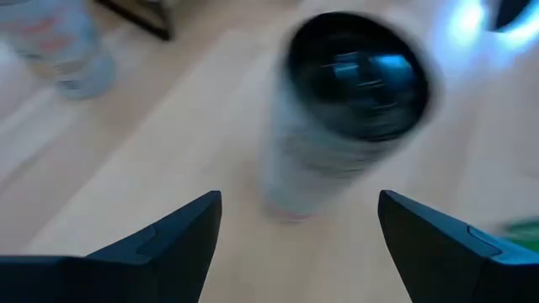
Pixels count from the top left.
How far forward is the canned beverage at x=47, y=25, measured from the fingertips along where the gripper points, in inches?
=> 4.0 in forward.
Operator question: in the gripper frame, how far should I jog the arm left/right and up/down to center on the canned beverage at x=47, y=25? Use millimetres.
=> Go 160 mm to the left and 75 mm up.
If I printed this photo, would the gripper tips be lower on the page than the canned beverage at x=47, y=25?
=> Yes.
